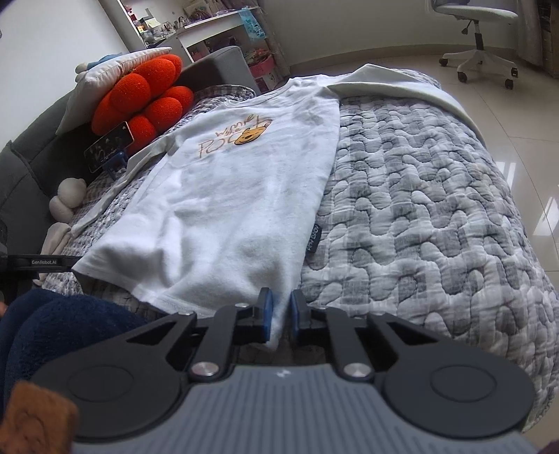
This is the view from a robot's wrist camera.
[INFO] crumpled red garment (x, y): not visible
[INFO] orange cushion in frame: yes
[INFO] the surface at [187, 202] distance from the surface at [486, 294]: 301 millimetres
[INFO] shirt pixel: [227, 210]
